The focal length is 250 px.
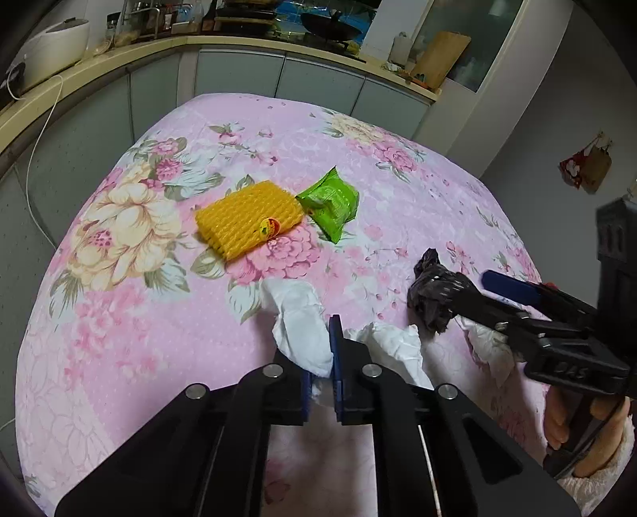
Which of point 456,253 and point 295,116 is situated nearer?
point 456,253

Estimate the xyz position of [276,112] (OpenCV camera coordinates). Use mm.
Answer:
(-60, -221, 305)

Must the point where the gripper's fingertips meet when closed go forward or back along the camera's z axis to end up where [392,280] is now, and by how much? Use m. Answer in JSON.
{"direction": "forward", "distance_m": 0.067}

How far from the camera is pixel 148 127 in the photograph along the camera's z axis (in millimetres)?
585

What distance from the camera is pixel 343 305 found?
0.170 meters

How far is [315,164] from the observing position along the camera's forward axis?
0.263 m

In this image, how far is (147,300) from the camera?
0.421ft

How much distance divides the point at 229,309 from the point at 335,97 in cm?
109.8

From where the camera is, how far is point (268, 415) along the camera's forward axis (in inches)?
2.52

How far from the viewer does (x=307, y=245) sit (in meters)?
0.192

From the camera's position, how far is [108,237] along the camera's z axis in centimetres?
13.6

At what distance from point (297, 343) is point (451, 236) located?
0.848 feet

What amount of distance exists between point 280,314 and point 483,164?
4.343ft

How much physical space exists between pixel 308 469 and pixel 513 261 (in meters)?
0.388

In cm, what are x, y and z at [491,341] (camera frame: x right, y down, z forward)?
(15.2, 6.7, 16.8)

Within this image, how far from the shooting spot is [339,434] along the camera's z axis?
11.8cm

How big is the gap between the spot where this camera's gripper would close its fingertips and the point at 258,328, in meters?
0.038

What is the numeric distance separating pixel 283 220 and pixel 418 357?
13.1 cm

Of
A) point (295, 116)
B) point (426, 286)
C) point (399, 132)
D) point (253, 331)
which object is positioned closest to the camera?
point (253, 331)

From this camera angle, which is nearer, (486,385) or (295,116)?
(486,385)

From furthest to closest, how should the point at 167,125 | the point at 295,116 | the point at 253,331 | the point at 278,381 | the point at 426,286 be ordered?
the point at 295,116 > the point at 167,125 > the point at 426,286 > the point at 253,331 > the point at 278,381

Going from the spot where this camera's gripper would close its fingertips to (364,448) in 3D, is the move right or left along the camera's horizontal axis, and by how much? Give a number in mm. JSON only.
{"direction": "right", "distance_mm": 28}

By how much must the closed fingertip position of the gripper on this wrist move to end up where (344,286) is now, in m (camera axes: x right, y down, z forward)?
(0.020, -0.019, 0.050)

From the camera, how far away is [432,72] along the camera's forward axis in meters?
0.853

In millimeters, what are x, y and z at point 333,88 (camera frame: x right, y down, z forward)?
(70, -770, 872)

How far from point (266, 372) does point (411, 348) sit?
0.072m

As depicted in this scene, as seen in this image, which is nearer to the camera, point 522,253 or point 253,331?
point 253,331
